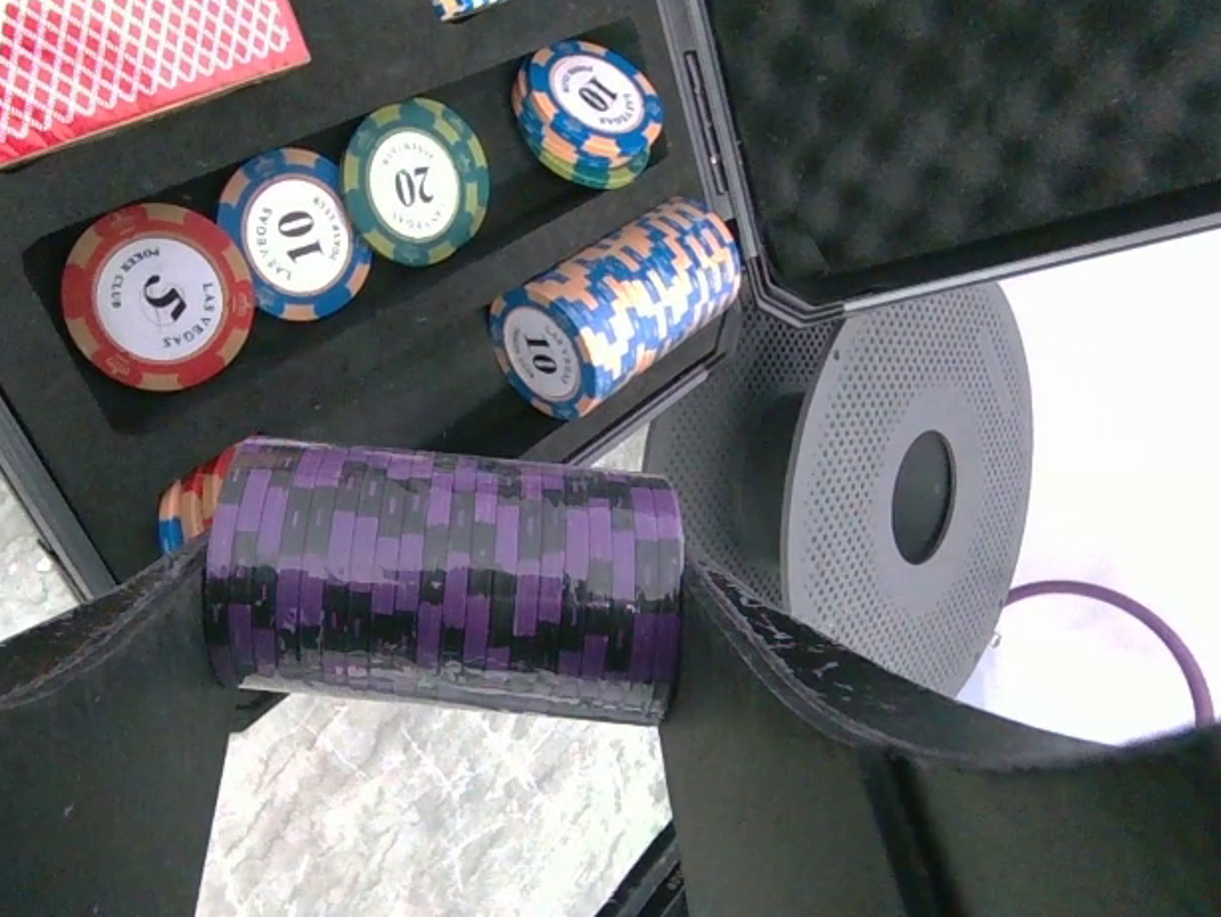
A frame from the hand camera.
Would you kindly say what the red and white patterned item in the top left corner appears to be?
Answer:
A deck of playing cards
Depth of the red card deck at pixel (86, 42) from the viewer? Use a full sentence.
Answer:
The red card deck at pixel (86, 42) appears at a camera distance of 146 millimetres.
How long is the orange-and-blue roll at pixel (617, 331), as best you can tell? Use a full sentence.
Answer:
The true length of the orange-and-blue roll at pixel (617, 331), not its pixel size, is 76 millimetres.
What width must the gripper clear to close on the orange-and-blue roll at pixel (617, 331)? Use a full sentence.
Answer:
The width across the orange-and-blue roll at pixel (617, 331) works out to 35 millimetres.
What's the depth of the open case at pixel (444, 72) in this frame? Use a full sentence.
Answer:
From the viewpoint of this photo, the open case at pixel (444, 72) is 199 millimetres away.
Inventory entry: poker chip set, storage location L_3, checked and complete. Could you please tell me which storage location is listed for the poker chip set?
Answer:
The listed storage location is L_3.
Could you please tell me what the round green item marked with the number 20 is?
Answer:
A poker chip
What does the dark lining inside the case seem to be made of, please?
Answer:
It seems to be made of black foam.
